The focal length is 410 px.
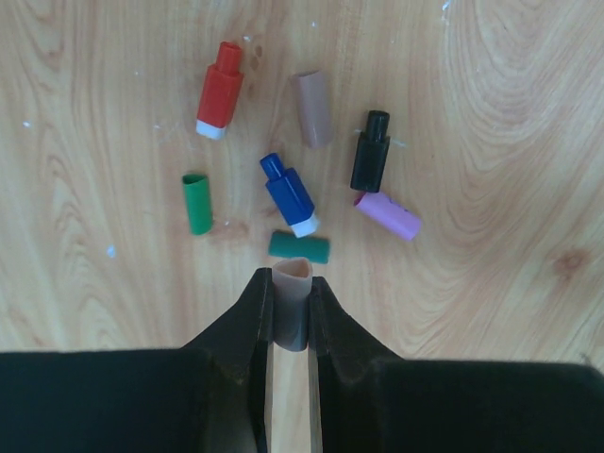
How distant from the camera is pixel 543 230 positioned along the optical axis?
18.2 centimetres

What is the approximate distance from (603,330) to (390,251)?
0.364 feet

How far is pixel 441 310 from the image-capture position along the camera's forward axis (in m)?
0.215

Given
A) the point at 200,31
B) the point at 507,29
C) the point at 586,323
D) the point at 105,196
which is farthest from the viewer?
the point at 105,196

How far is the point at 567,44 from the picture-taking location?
0.477ft

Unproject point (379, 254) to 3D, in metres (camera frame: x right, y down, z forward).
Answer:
(0.039, 0.014, 0.206)

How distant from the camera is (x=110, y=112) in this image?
0.653 feet

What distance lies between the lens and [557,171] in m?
0.168

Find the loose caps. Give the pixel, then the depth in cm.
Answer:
[299,247], 20.6 cm

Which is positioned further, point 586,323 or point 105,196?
point 105,196

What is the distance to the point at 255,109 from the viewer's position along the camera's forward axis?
18.2cm

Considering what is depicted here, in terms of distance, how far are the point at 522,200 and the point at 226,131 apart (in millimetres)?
136

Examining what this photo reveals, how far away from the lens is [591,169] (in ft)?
0.540

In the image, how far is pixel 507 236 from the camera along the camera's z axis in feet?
0.612

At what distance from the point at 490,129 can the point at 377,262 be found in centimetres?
8.2

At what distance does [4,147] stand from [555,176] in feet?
0.916

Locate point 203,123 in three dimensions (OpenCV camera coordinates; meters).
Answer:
(-0.043, -0.045, 0.178)

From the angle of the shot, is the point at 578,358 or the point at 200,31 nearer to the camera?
the point at 200,31
